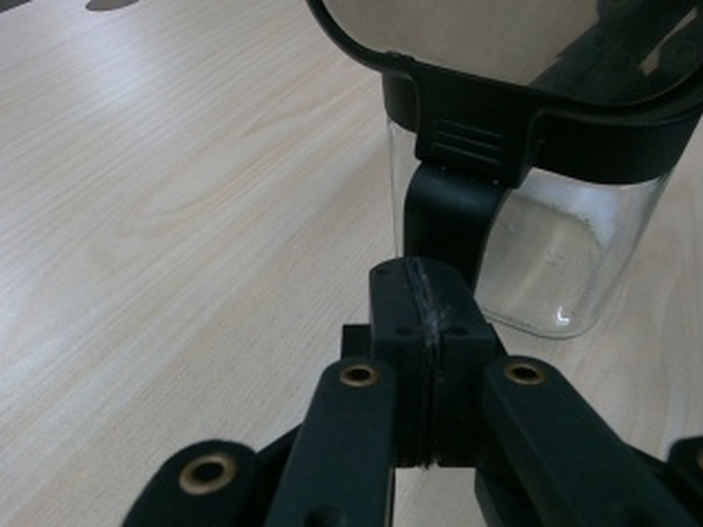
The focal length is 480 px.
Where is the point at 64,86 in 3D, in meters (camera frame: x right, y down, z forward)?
(-0.184, -0.114, 0.313)

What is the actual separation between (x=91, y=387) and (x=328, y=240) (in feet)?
0.319

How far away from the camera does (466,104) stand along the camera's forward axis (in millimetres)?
91

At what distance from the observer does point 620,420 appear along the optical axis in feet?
0.435

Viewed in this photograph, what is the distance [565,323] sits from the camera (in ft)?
0.501

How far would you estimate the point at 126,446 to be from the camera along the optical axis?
144 mm

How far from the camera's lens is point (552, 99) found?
3.32 inches

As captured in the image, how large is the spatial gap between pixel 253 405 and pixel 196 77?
0.235 m

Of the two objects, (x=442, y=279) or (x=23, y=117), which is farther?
(x=23, y=117)

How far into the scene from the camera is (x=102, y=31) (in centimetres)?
37.5

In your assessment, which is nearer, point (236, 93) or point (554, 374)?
point (554, 374)

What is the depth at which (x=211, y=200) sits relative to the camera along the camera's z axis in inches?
8.61

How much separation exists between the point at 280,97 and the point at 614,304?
0.209 m

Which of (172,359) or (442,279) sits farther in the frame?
(172,359)

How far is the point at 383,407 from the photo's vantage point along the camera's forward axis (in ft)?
0.208

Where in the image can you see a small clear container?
[545, 258]

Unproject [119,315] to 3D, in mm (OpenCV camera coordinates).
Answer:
(-85, 19, 179)

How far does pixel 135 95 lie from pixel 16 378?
0.640 feet
